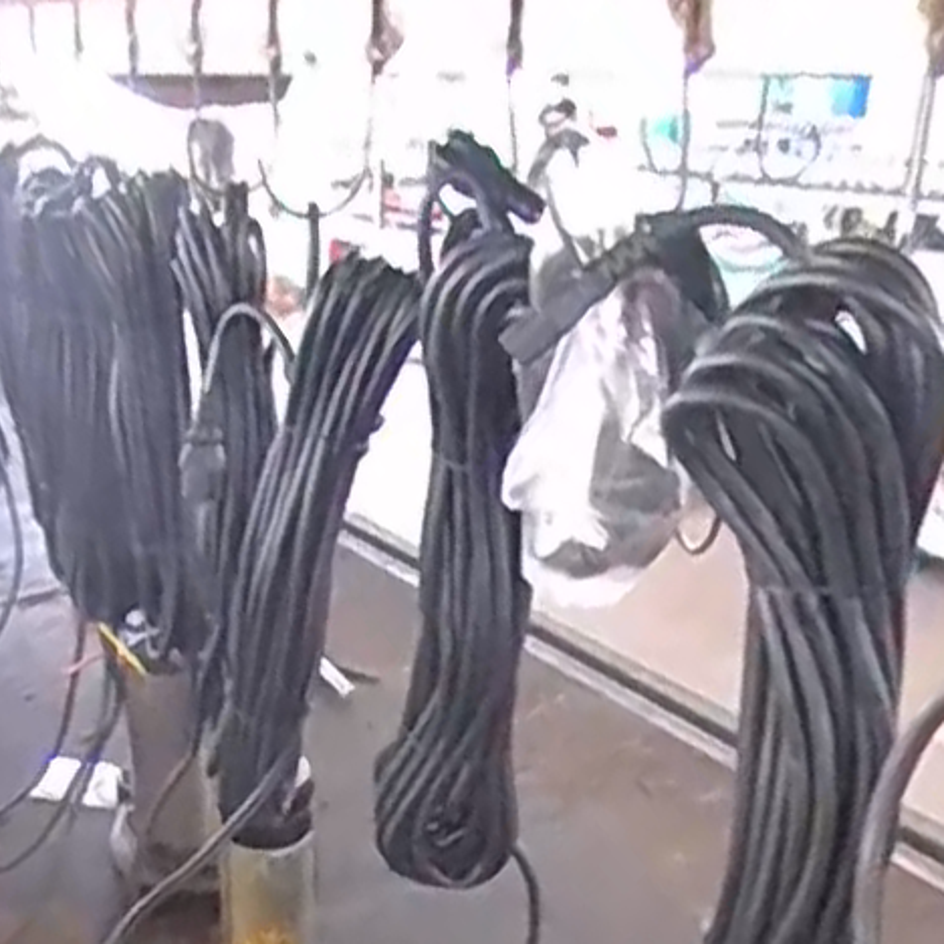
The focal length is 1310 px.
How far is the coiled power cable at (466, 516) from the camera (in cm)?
62.7
